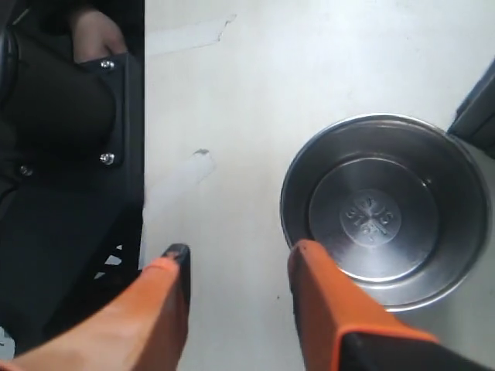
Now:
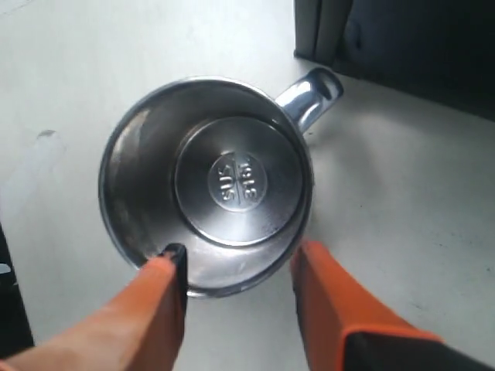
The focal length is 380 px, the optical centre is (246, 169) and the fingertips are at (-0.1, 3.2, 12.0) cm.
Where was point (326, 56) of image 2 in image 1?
[484, 142]
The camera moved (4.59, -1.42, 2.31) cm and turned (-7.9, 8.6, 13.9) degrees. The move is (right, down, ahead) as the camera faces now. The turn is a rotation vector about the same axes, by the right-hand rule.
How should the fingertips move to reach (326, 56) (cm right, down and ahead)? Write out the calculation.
In image 1: (484, 142)
Lens distortion: small
Without the rotation = (484, 142) rotated by (7.9, -8.6, -13.9) degrees = (398, 45)
Parallax in x = 398 - 326 = 72 px
Pixels from centre = 398 - 246 = 152 px
Depth = (focal length * move right - pixels from centre * move ahead) / parallax = (380 * 4.59 - 152 * 2.31) / 72 = (1744.2 - 351.12) / 72 = 1393.08 / 72 = 19.3 cm
Right of the camera = (x - centre x) * depth / focal length = (326 - 246) * 19.3 / 380 = 4.1 cm
Down from the camera = (y - centre y) * depth / focal length = (56 - 169) * 19.3 / 380 = -5.7 cm
From the fingertips = (right, down, depth) - fingertips = (4.1, -5.7, 19.3) - (-0.1, 3.2, 12.0) = (4.2, -8.9, 7.3) cm
Between the fingers? no
